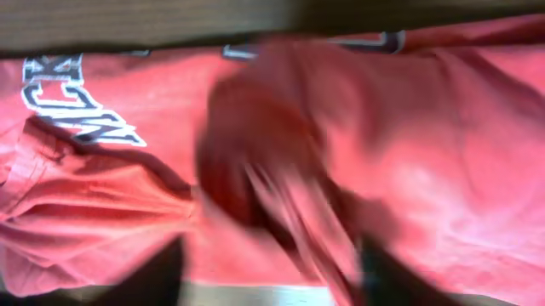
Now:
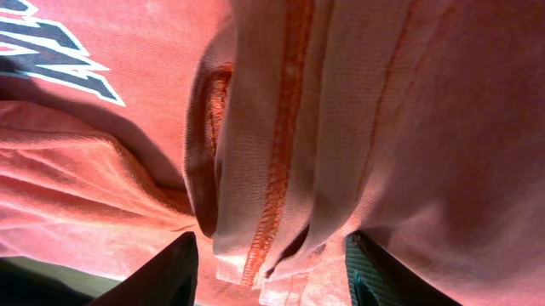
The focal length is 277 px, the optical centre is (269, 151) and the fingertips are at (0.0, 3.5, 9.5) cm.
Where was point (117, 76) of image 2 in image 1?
[141, 131]
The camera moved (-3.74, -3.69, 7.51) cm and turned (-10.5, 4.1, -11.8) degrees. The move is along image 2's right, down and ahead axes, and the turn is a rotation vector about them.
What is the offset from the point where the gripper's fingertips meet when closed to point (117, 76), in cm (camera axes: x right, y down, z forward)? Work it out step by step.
Match in image 1: (141, 131)
Lens distortion: small
Without the rotation = (141, 131) rotated by (10.5, -4.1, 11.8) degrees = (123, 47)
Shift in y = 47 - 76 = -29 px
Pixels from centre = 47 - 151 = -104 px
Depth = (focal length * move down - pixels from centre * move ahead) / shift = (277 * (-3.69) - (-104) * 7.51) / (-29) = (-1022.13 - (-781.04)) / (-29) = -241.09 / (-29) = 8.3 cm
Right of the camera = (x - centre x) * depth / focal length = (117 - 269) * 8.3 / 277 = -4.6 cm
Down from the camera = (y - centre y) * depth / focal length = (76 - 151) * 8.3 / 277 = -2.2 cm
Offset = (right, down, depth) - fingertips = (-4.6, -2.2, 8.3) - (0.0, 3.5, 9.5) = (-4.6, -5.7, -1.2) cm
Between the fingers? no
